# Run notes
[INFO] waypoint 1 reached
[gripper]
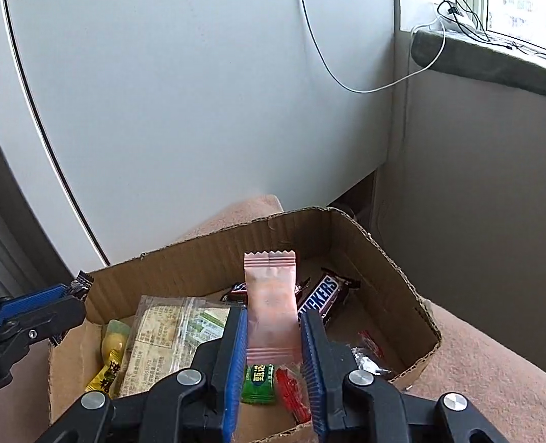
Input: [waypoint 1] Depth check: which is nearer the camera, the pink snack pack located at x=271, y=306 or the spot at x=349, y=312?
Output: the pink snack pack located at x=271, y=306
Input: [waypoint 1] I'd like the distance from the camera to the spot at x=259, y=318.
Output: 11.6 centimetres
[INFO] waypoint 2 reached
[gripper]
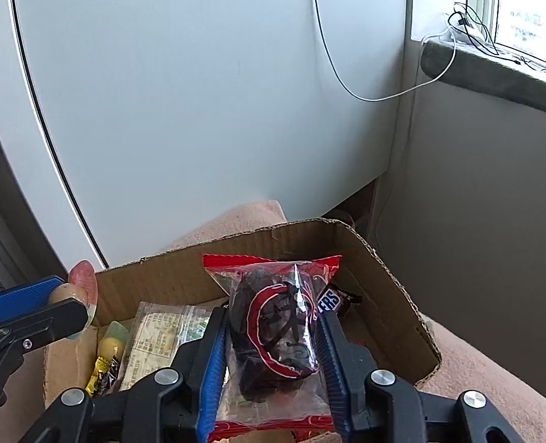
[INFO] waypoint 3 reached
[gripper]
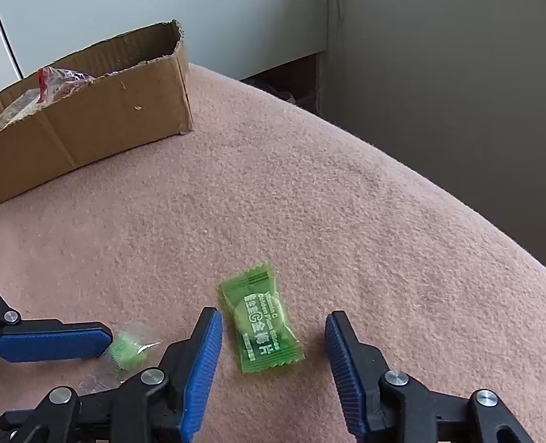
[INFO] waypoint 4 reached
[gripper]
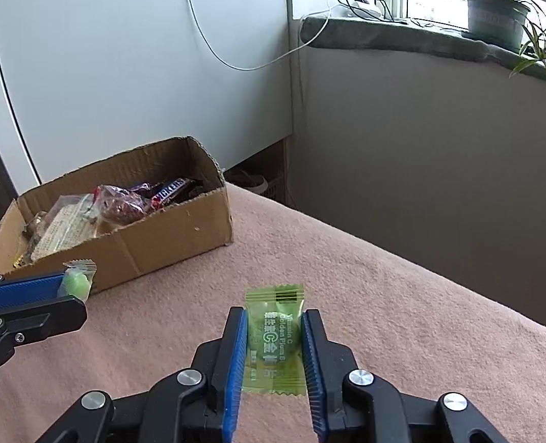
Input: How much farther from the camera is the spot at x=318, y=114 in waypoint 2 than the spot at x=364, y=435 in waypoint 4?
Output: 39.2 centimetres
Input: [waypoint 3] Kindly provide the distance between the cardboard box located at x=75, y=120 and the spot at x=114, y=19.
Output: 30.4 centimetres
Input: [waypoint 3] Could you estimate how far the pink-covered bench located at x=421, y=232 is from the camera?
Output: 15.3 centimetres
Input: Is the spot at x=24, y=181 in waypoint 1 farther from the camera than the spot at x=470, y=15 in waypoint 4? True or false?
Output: false
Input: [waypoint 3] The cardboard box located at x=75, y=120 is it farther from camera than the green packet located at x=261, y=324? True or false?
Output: true
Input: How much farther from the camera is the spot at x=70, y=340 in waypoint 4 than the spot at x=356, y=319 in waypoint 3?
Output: 9.3 centimetres
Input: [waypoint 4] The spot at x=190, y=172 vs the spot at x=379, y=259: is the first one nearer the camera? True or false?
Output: false
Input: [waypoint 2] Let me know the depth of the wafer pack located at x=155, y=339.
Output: 20.1 centimetres
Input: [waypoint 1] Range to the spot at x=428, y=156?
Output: 61.8 centimetres
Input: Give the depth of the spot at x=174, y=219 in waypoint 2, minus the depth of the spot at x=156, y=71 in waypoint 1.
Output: 8.6 centimetres
